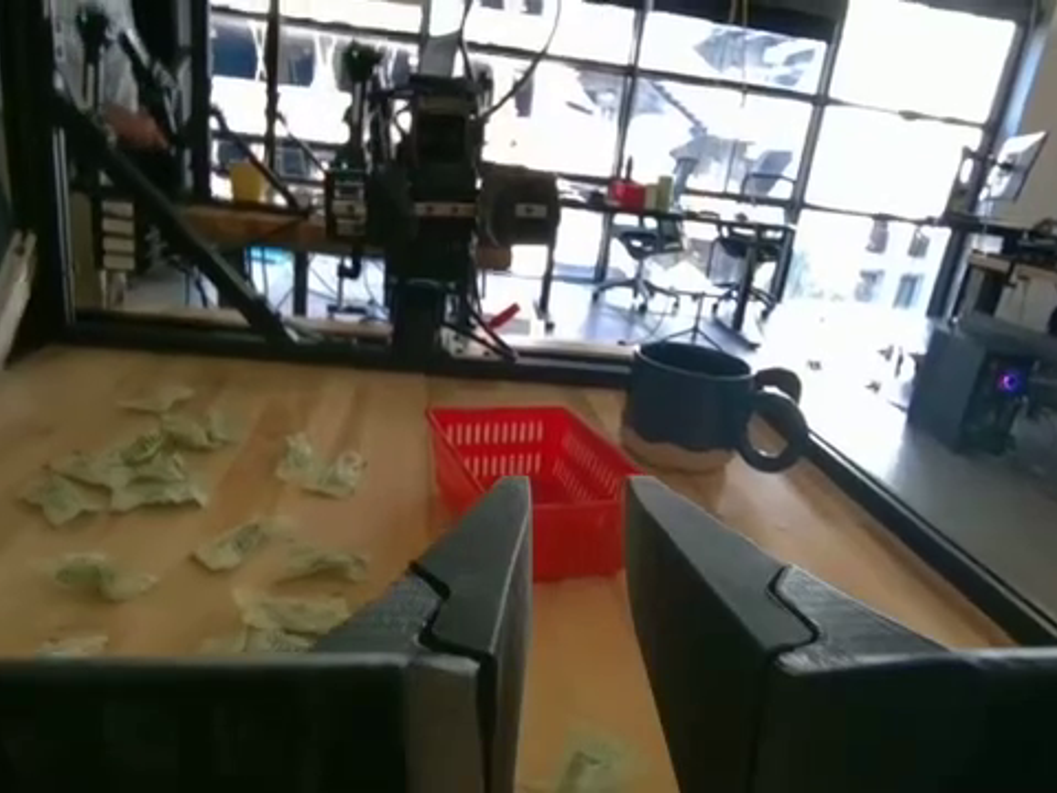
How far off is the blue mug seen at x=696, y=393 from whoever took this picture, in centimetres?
Looks like 57.2 centimetres.
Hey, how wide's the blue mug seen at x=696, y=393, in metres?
Approximately 0.144 metres.
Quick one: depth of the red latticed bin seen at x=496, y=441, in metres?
Roughly 0.526 metres.
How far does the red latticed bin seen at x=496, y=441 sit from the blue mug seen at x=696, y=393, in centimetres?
The distance is about 16.8 centimetres.
